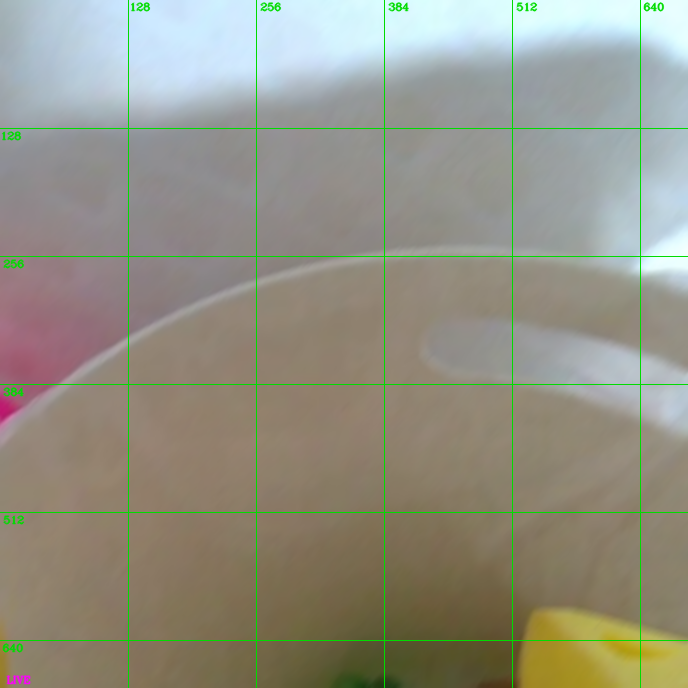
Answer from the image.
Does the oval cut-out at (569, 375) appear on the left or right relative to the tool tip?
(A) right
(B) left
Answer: (A)
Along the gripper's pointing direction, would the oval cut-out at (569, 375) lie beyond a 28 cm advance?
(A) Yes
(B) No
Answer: (B)
